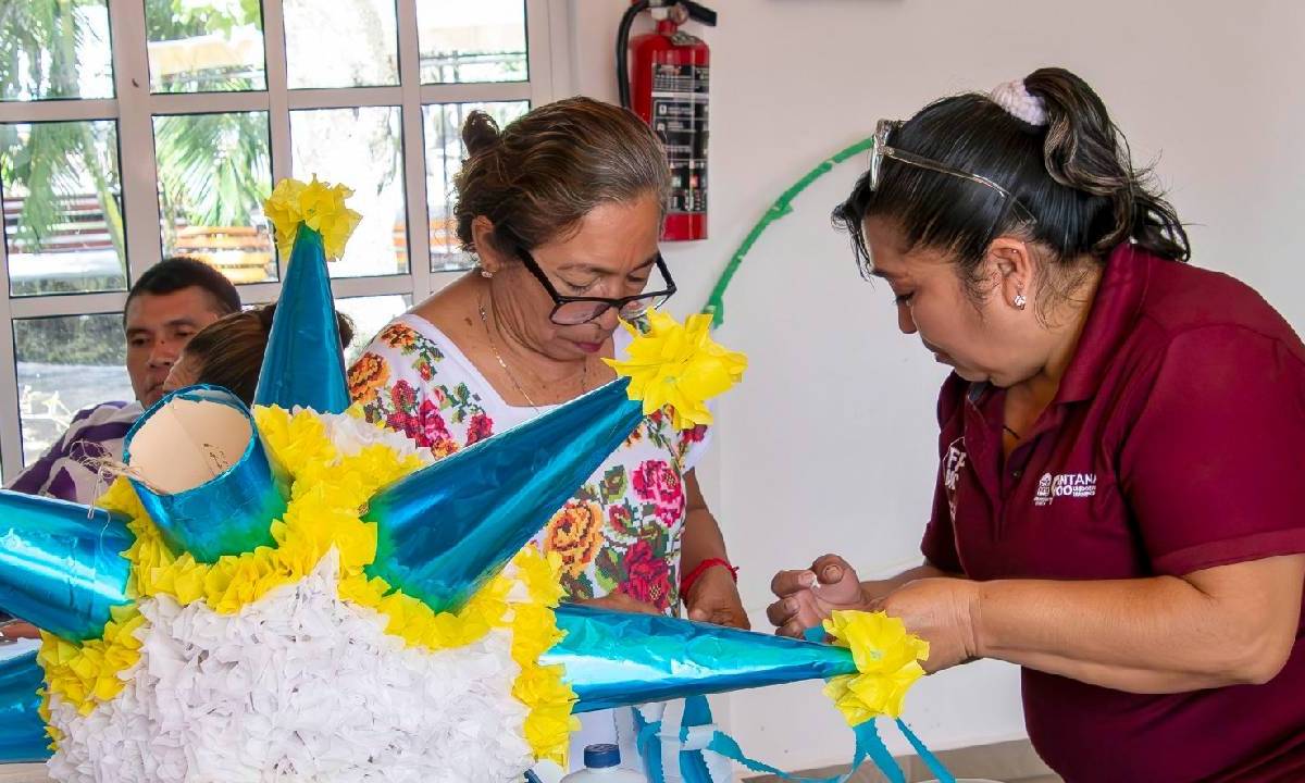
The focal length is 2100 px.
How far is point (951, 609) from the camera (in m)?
1.80
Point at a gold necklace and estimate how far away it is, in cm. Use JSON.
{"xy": [509, 370], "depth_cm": 214.8}
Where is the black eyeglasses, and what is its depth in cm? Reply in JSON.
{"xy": [598, 302], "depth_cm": 207.2}
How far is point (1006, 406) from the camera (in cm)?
201.4
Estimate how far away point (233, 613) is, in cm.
141.7
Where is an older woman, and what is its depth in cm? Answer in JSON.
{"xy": [554, 348], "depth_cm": 213.7}
